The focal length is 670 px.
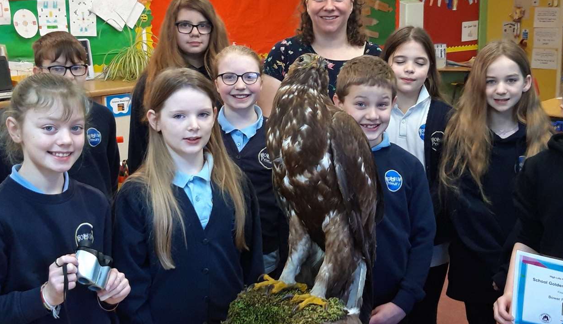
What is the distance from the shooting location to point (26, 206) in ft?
5.26

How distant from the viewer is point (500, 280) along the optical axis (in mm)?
2091

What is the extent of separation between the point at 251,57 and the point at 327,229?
0.75m

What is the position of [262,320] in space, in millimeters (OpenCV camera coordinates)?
(-47, 385, 1636)

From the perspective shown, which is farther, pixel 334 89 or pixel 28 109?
pixel 334 89

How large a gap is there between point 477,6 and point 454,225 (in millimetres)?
6390

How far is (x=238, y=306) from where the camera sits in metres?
1.67

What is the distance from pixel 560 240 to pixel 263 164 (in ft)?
2.99

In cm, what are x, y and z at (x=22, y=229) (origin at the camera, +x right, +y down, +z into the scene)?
(-62, 16, 158)

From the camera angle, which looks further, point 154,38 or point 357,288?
point 154,38

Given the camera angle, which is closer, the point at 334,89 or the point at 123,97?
the point at 334,89

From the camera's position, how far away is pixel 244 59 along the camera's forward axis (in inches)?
84.8

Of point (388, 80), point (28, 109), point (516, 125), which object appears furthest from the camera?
point (516, 125)

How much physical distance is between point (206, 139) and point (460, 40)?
6763 millimetres

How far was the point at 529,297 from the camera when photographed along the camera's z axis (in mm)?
1793

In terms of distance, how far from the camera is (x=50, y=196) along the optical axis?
5.37 ft

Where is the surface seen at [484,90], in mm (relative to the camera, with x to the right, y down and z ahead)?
(697, -248, 2326)

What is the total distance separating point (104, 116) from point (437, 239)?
131cm

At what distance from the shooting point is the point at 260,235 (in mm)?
1966

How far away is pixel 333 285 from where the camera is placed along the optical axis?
5.46 feet

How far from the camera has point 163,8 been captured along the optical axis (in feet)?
17.6

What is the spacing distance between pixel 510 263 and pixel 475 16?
6.73 meters

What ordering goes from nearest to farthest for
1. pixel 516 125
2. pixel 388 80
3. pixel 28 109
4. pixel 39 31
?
pixel 28 109 < pixel 388 80 < pixel 516 125 < pixel 39 31
